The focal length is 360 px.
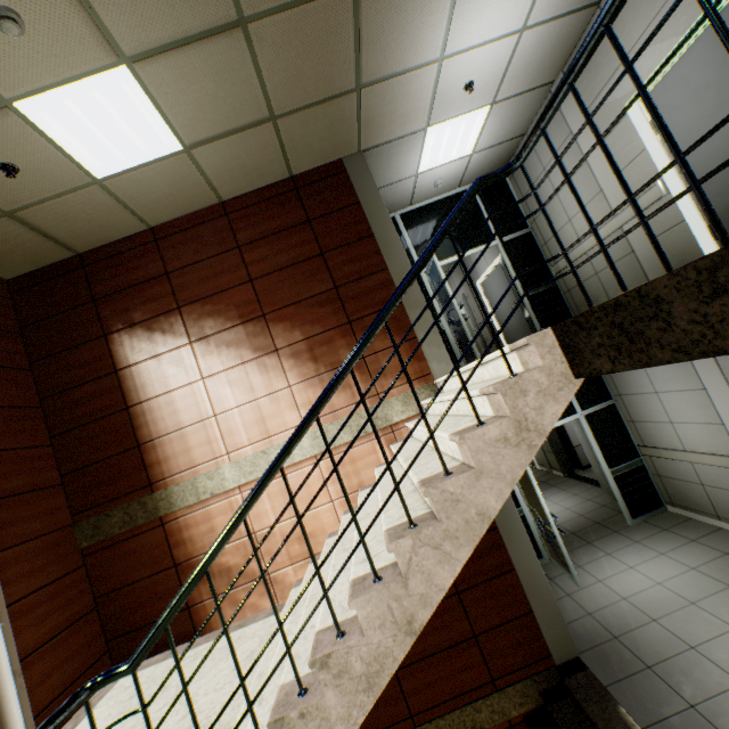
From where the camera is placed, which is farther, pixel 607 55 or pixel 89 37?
pixel 607 55

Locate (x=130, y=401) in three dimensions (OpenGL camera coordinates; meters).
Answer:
(-2.96, -0.47, -4.61)

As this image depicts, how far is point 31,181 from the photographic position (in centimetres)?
363

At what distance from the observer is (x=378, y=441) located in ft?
6.45

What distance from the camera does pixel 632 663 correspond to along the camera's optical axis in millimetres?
3818

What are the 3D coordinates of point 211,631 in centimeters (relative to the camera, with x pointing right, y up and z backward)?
(-178, -311, -425)

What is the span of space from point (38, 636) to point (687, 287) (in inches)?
222

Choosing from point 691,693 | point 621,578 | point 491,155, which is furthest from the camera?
point 491,155

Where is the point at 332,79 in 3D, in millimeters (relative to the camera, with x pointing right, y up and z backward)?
(-340, 2986, -3814)

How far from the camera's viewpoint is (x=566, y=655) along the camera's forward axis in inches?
164

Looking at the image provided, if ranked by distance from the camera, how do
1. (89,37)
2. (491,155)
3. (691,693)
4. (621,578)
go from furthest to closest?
(491,155), (621,578), (691,693), (89,37)

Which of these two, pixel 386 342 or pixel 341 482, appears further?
pixel 386 342

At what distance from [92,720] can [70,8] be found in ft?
14.1

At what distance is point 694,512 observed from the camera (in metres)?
5.74

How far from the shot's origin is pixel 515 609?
4.26 m

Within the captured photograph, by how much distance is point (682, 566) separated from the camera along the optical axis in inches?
192

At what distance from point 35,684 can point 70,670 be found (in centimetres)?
37

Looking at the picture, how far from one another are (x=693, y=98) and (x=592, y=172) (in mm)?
1497

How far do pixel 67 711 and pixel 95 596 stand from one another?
347 centimetres

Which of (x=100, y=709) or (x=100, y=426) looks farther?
(x=100, y=426)

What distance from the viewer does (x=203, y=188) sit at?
4.58m

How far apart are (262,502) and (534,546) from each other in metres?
4.73

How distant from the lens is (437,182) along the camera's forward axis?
6.48m
